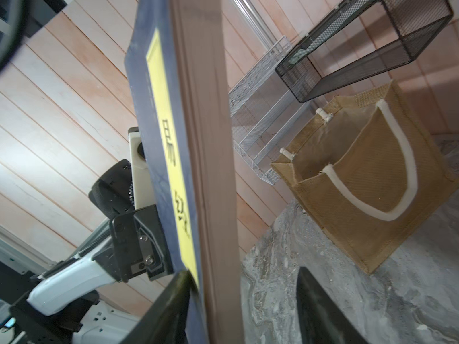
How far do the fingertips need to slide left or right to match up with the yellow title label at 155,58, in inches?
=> left 1.3
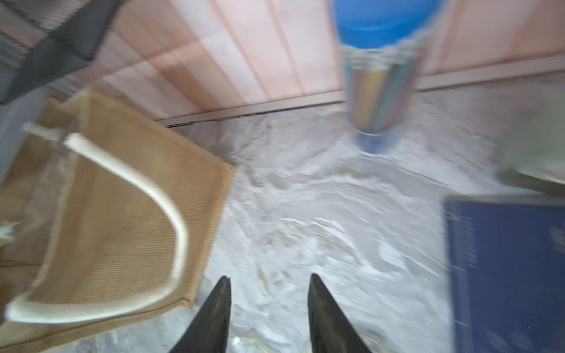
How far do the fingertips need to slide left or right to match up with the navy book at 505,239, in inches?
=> right 9.4
